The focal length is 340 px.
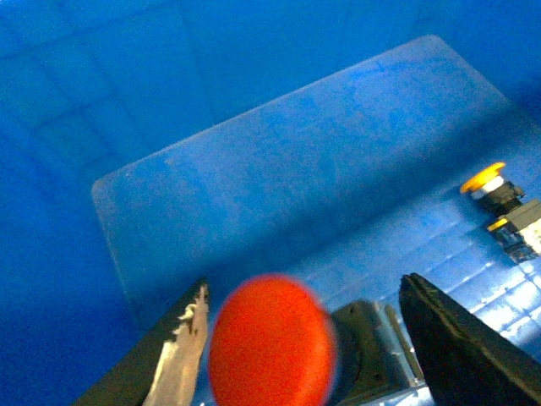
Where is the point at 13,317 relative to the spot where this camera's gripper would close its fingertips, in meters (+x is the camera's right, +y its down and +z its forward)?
(-0.138, 0.029, 0.065)

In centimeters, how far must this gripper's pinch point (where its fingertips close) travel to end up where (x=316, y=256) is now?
18.7

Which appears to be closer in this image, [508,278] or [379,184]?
[508,278]

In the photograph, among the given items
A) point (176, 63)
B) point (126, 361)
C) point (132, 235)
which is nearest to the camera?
point (126, 361)

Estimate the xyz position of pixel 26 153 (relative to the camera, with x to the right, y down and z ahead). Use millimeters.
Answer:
(-179, -42, 240)

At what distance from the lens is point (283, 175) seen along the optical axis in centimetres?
31.8

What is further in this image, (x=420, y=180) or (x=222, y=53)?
(x=420, y=180)

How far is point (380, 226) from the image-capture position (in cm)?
29.5

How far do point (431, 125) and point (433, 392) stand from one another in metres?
0.31

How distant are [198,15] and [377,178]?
198mm

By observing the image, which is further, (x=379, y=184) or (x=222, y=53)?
(x=379, y=184)

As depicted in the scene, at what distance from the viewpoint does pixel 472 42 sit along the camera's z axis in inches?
13.58

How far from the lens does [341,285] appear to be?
0.27 metres

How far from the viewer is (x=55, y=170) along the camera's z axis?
0.877 ft

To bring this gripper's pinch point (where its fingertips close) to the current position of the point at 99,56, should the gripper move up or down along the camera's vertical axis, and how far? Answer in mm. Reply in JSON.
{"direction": "up", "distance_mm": 123}

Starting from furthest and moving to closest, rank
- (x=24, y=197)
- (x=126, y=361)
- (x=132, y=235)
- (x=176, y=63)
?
(x=132, y=235) > (x=176, y=63) > (x=24, y=197) > (x=126, y=361)

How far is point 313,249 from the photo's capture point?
11.36 inches

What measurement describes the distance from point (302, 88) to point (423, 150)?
137mm

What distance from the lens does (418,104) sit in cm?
34.7

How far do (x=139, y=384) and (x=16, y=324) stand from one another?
0.484 feet

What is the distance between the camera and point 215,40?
0.831 ft

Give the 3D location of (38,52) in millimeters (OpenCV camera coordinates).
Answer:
(-141, -94, 198)

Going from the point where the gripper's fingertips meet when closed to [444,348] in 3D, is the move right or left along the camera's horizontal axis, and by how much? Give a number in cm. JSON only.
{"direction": "right", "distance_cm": 3.0}

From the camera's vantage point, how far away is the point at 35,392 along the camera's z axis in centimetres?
15.6

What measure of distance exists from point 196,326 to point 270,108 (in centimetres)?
29.2

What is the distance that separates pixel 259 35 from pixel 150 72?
9.0 centimetres

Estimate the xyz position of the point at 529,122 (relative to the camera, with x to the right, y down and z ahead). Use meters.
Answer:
(0.243, -0.088, 0.330)
